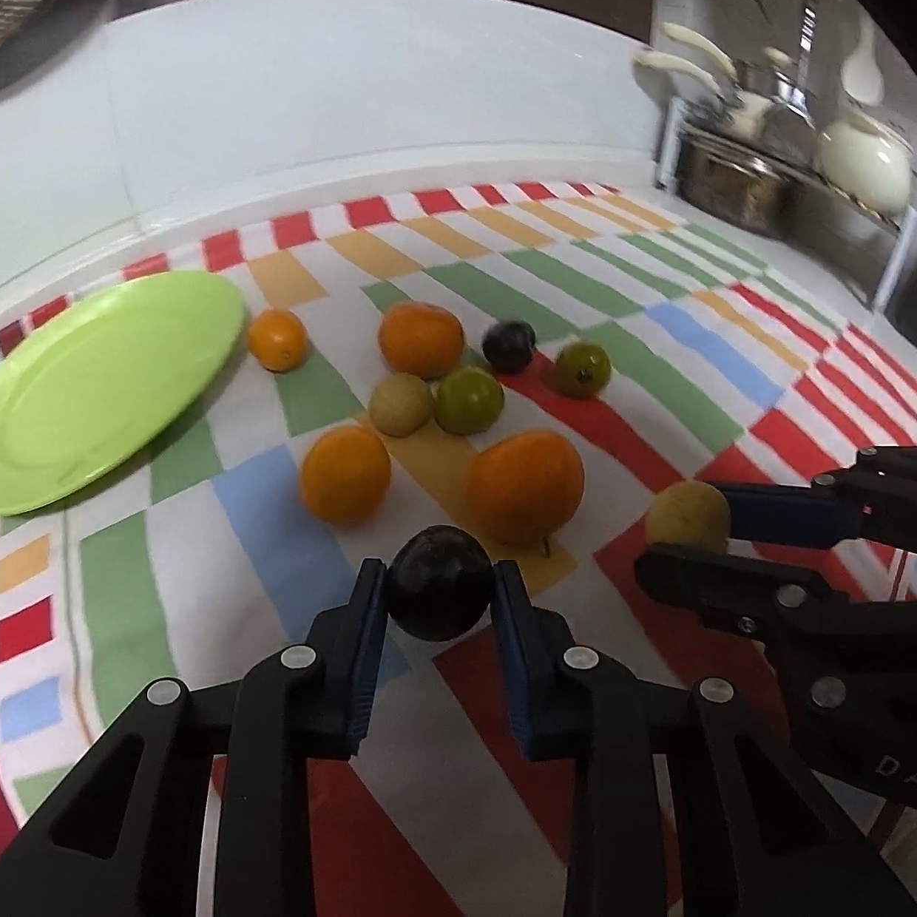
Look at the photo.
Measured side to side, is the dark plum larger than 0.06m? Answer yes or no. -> No.
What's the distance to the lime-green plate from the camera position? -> About 0.209m.
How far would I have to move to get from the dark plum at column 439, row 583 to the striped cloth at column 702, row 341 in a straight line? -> About 0.253m.
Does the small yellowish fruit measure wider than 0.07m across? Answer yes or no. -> No.
